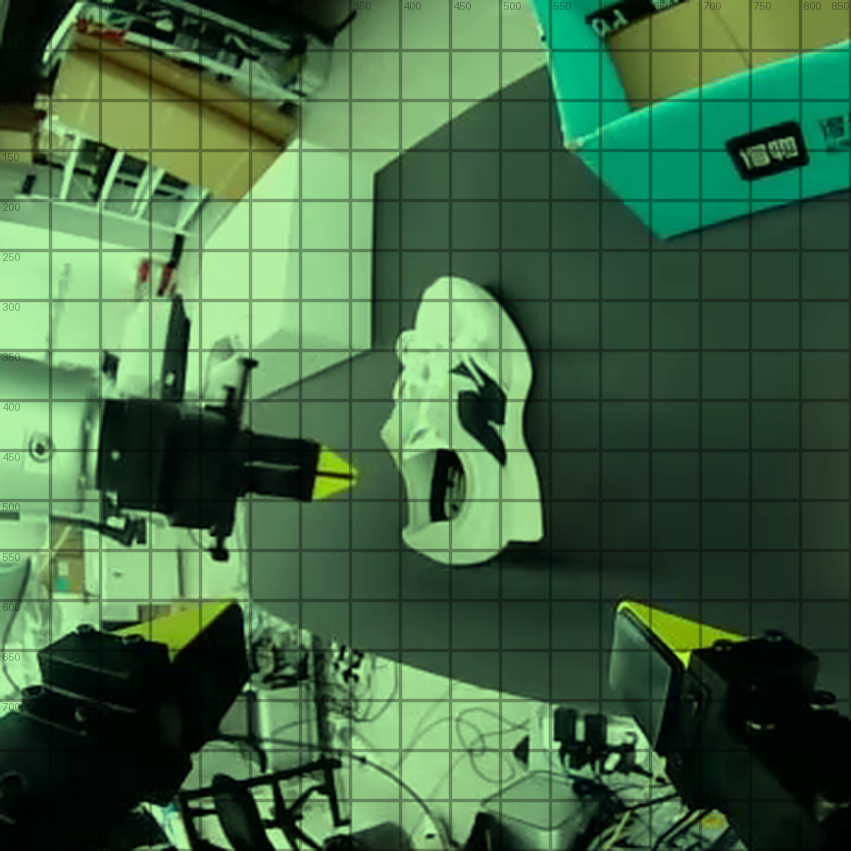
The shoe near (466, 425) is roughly 129 mm across.
